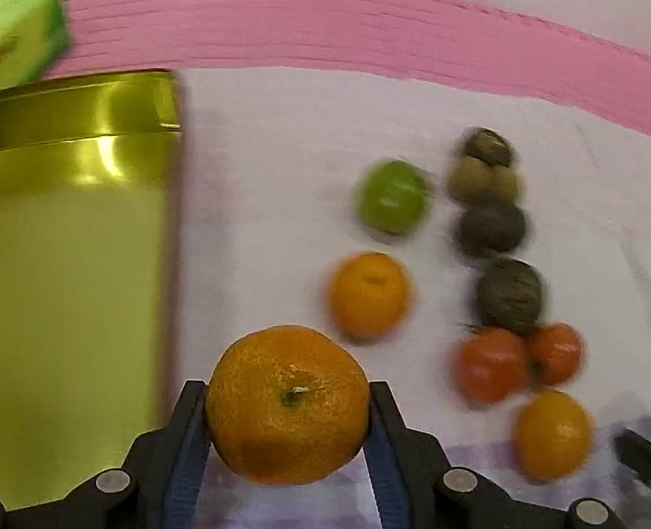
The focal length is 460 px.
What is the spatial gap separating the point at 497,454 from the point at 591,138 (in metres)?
0.26

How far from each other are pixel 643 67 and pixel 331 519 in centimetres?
55.0

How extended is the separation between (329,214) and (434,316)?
3.02 inches

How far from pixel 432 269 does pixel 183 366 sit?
13.2 centimetres

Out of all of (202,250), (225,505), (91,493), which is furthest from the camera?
(202,250)

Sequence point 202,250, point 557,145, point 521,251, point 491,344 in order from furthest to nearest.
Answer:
point 557,145, point 521,251, point 202,250, point 491,344

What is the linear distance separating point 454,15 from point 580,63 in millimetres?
136

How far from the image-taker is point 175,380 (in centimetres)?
18.9

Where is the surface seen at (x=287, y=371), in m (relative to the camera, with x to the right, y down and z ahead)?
(-0.008, 0.023, 0.099)

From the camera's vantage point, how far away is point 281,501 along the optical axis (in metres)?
0.17

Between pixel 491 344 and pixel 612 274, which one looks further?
pixel 612 274

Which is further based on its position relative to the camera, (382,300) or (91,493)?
(382,300)

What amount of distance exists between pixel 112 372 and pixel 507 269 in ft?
0.62

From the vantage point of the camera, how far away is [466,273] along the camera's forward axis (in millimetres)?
235

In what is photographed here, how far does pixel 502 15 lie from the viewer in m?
0.39

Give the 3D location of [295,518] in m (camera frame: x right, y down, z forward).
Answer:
(-0.010, 0.103, 0.166)

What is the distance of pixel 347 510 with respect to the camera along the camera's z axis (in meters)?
0.17

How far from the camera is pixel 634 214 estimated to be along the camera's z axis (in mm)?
280

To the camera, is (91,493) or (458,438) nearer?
(91,493)

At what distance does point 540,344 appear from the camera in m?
0.19

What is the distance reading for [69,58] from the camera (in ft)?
0.98

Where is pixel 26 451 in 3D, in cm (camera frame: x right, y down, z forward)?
(-13.1, 8.3, 16.0)

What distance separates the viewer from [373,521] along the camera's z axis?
0.17m
